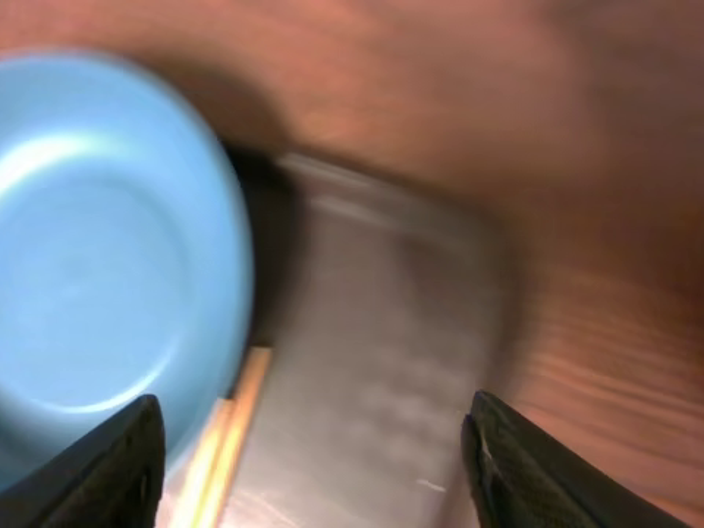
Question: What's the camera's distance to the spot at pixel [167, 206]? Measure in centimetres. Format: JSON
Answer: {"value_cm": 21.4}

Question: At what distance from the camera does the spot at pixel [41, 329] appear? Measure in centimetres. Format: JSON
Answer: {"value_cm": 22.6}

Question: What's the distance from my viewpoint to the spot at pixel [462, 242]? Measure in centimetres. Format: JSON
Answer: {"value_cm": 21.5}

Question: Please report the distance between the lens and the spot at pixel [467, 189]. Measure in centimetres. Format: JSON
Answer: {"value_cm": 22.2}

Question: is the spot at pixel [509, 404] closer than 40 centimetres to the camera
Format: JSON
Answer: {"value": true}

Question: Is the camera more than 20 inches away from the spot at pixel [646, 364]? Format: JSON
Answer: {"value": false}

